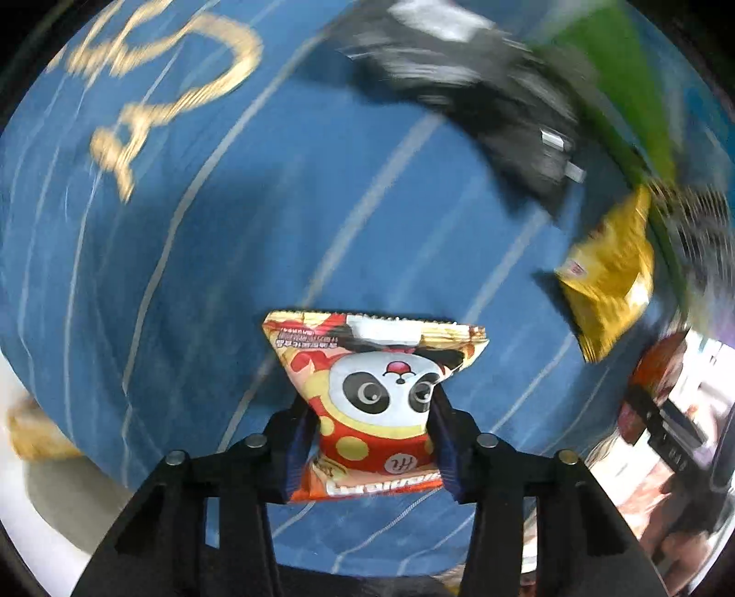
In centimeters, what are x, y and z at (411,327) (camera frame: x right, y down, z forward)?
(1.7, 0.6, 11.5)

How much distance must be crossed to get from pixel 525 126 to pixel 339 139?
8.8 cm

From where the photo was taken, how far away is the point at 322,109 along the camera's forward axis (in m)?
0.094

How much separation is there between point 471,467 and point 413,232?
0.296ft

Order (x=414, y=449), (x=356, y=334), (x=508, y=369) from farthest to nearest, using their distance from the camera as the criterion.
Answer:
(x=508, y=369) → (x=356, y=334) → (x=414, y=449)

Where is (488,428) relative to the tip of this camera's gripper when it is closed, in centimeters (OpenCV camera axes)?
(7.2, 3.5, 1.9)

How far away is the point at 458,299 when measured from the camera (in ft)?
0.405

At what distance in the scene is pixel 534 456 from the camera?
0.069m

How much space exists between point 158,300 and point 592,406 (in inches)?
11.54

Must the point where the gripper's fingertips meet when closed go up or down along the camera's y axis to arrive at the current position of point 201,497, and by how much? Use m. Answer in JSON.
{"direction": "down", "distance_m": 0.020}

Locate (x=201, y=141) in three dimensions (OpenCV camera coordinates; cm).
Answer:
(-7.3, -7.4, 9.0)

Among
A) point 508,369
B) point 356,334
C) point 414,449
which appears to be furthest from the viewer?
point 508,369

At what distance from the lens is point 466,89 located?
0.302ft

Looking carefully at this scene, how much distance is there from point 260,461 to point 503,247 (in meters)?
0.129

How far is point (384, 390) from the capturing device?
0.092 meters

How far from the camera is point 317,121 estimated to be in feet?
0.312

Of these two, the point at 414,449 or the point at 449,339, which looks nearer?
the point at 414,449

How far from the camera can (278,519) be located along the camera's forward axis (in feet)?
0.512

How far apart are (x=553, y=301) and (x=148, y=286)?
0.209m

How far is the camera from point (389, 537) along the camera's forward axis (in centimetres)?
17.5

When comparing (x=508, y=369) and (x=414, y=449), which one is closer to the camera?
(x=414, y=449)

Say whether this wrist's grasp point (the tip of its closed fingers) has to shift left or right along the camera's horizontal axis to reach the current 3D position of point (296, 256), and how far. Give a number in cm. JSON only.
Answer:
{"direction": "left", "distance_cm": 2.9}

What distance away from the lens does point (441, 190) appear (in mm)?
109

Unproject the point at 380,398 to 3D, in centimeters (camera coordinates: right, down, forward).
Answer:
(0.4, 2.9, 9.1)

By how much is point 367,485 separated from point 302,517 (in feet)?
0.387

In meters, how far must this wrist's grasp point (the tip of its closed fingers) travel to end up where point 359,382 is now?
0.038

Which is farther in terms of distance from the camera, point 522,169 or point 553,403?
point 553,403
